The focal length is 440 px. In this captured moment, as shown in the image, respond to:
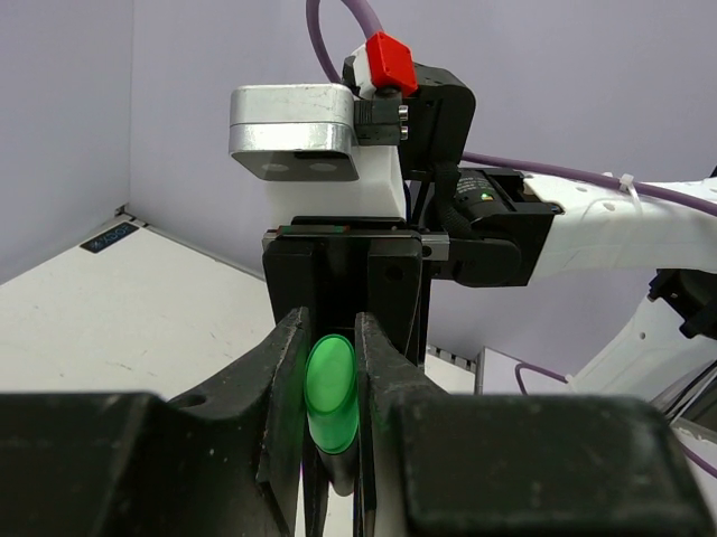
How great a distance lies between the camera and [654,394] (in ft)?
1.354

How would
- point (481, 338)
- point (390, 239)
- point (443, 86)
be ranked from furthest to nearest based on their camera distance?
point (481, 338) > point (443, 86) > point (390, 239)

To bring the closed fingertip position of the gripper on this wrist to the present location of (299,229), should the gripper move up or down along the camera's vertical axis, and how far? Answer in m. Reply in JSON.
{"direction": "up", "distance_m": 0.034}

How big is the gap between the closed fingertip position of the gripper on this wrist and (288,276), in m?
0.035

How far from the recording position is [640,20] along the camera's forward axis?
0.516 meters

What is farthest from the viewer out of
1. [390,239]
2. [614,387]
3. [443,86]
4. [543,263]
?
[614,387]

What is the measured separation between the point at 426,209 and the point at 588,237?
108 mm

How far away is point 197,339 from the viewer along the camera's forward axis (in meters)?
0.618

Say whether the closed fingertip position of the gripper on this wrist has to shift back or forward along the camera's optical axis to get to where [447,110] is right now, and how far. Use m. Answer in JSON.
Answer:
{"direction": "forward", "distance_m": 0.074}

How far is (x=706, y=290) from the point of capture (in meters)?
0.362

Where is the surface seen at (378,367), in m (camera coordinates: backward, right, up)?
(-0.095, 0.006, -0.020)

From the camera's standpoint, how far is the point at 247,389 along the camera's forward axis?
8.2 cm

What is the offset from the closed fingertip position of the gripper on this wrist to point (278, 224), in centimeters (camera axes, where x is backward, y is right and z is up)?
(-4.2, -2.6, 3.8)

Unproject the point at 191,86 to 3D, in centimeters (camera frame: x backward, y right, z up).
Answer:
(-73.2, -26.7, 31.2)

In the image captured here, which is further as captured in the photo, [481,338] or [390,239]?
[481,338]

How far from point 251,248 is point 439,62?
0.472 meters

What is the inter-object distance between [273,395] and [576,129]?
635 millimetres

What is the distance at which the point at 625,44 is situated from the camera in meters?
0.529

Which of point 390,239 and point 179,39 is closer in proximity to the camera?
point 390,239

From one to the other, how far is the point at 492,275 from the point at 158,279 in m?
0.570

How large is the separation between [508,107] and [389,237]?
20.32 inches

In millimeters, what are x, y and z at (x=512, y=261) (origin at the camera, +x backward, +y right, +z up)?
(-262, 97, 7)

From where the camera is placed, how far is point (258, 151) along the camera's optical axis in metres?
0.142

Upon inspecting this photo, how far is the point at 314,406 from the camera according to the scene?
0.387 ft

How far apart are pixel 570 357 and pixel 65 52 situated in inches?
36.99

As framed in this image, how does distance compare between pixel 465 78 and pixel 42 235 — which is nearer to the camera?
pixel 465 78

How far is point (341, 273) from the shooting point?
0.183m
